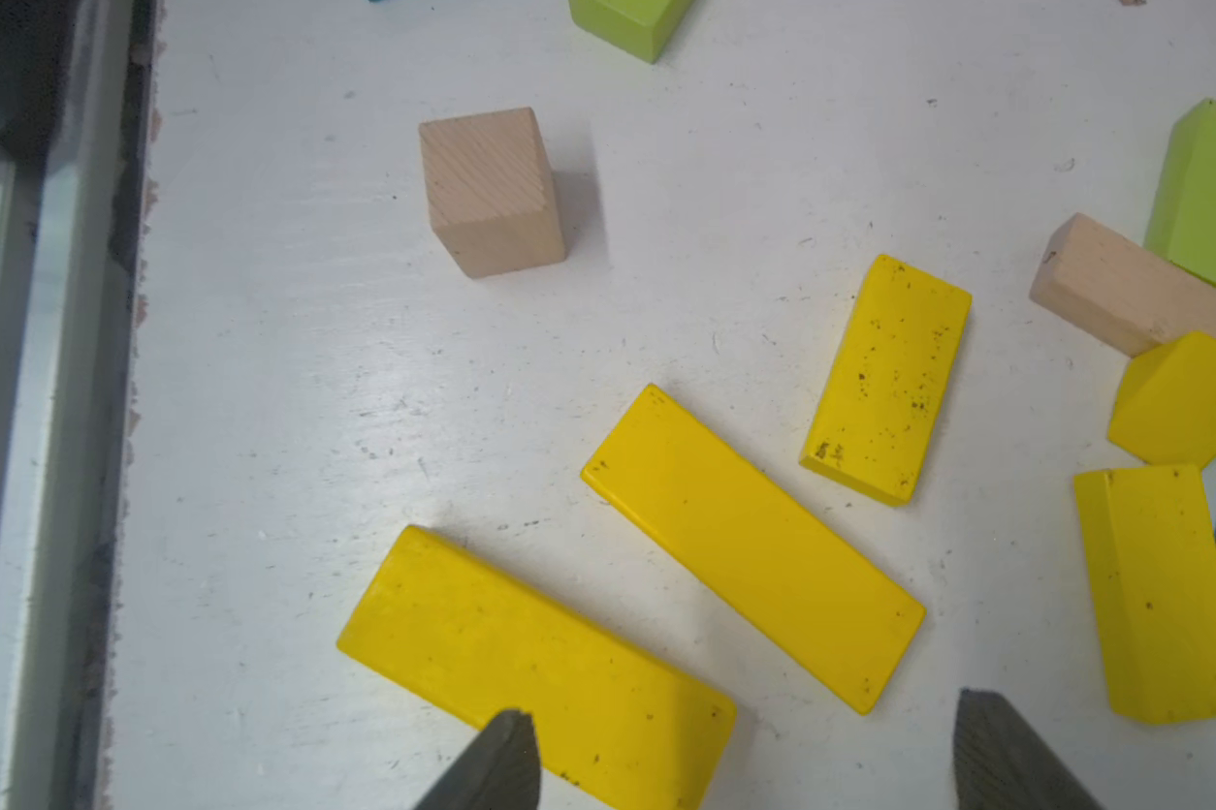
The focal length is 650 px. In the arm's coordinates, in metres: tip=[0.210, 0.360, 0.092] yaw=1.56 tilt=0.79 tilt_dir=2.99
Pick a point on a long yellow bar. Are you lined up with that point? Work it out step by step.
Long yellow bar: at (532, 681)
Where the gripper would land, going straight down: (678, 674)
Gap right in the image: about -0.034 m
Gap up in the image: about -0.001 m
Image right, in the arm's axes = (cos(yaw), sin(yaw)) = (cos(1.56), sin(1.56)) = (0.011, 1.000)
Image up, in the arm's axes = (-sin(yaw), cos(yaw)) = (-1.000, 0.011)
Move = gap right * image right + gap up * image up = -0.034 * (0.011, 1.000) + (-0.001) * (-1.000, 0.011) = (0.001, -0.034) m
Target = tip + move = (0.210, 0.360) + (0.001, -0.034) = (0.211, 0.326) m
Distance to move = sqrt(0.001^2 + (-0.034)^2) = 0.034 m
Lined up (within 0.02 m)? 0.034 >= 0.02, so no
